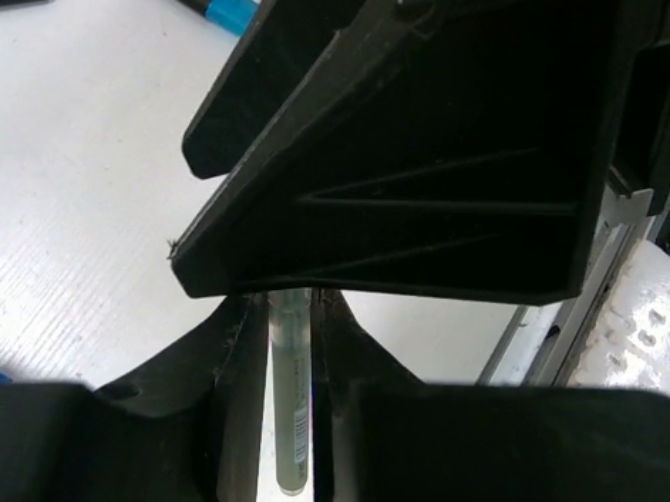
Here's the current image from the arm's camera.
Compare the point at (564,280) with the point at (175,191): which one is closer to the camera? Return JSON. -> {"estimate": "point at (564,280)"}
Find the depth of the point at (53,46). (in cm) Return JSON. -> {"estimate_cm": 32.9}
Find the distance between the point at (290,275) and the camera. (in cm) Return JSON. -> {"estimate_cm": 11.4}
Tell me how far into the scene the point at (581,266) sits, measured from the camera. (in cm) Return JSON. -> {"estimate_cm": 10.1}
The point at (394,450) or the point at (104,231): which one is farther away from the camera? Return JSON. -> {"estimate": "point at (104,231)"}
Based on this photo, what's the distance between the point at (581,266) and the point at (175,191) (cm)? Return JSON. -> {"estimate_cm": 27.1}
